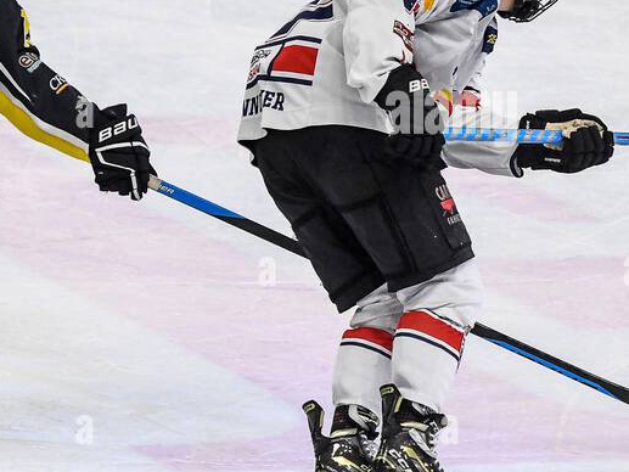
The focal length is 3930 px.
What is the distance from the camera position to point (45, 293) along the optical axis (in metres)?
10.3

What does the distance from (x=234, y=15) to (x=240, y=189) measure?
8.80ft

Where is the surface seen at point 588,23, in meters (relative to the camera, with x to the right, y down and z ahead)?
(1.02, -0.79, 14.61)

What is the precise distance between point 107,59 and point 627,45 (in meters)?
1.95

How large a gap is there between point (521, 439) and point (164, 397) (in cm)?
89

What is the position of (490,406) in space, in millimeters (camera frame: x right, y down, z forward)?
(407, 394, 9054)

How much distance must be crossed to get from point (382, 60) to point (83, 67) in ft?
20.6

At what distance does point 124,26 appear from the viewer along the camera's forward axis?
46.4 ft

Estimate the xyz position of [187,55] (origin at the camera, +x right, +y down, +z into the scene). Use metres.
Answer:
(-0.44, -0.63, 13.80)

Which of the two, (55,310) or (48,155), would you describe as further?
(48,155)

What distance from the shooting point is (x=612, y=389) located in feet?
27.9

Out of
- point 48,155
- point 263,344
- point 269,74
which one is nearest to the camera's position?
point 269,74

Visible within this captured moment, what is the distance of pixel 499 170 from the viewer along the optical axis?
8412 mm

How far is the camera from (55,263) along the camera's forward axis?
35.2 feet

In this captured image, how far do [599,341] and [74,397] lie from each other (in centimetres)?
153

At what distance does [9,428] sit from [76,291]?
69.9 inches

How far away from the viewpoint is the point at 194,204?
9.02 meters

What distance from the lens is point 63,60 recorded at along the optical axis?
13561 mm

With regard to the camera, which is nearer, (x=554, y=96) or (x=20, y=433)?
(x=20, y=433)

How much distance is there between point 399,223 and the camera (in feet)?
25.0

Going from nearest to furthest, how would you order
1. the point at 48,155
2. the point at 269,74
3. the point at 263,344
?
the point at 269,74 → the point at 263,344 → the point at 48,155

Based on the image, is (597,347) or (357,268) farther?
(597,347)

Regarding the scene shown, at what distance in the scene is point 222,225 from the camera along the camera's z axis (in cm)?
1140
